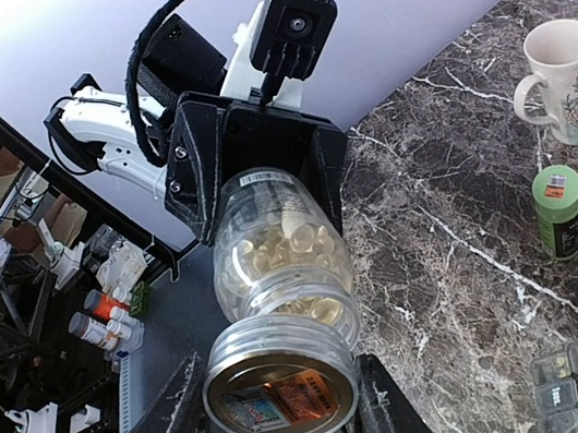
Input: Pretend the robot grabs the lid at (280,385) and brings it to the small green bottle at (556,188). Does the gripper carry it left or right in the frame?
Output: Right.
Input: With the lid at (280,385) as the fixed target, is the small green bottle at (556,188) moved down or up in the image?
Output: Down.
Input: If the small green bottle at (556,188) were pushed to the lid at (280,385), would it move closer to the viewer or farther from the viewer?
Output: Closer.
